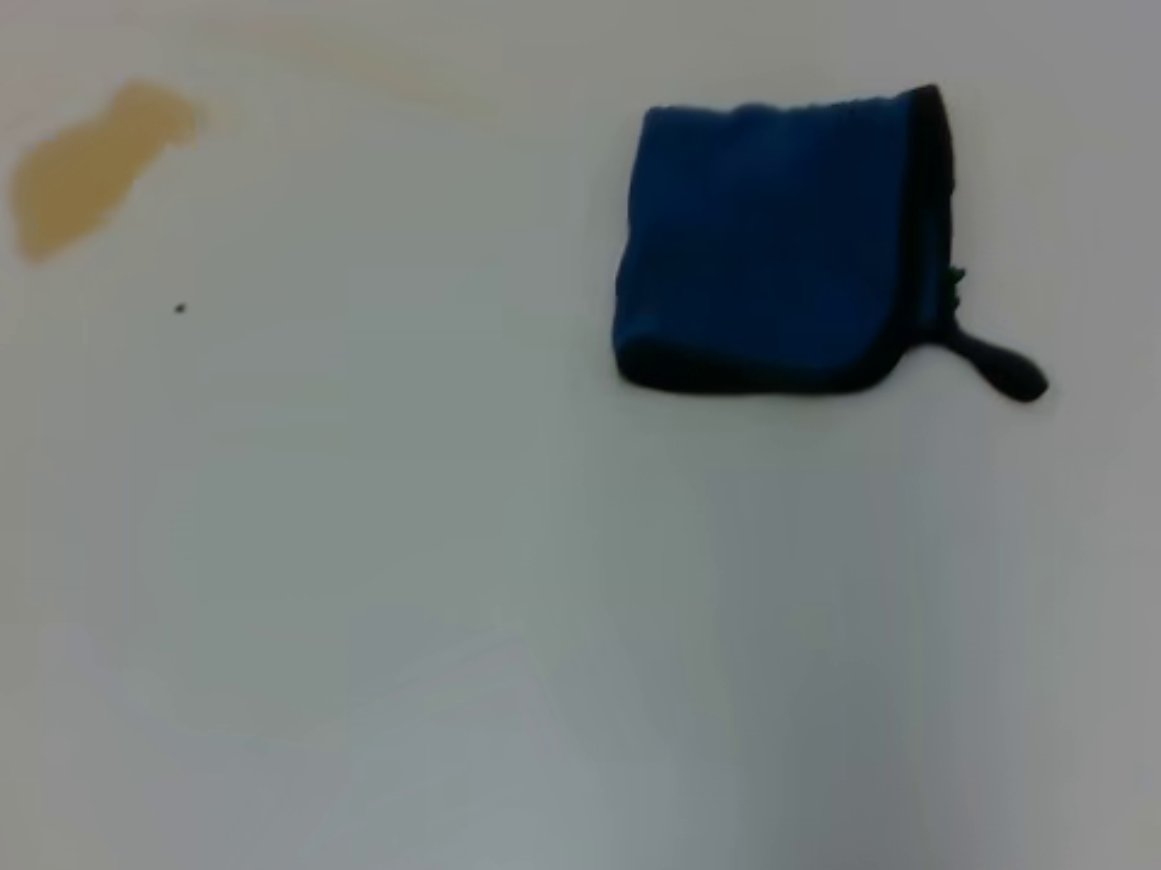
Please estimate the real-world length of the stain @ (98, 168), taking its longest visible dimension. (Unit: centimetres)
8 cm
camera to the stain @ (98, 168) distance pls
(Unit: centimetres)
58 cm
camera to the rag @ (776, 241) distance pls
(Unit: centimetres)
54 cm
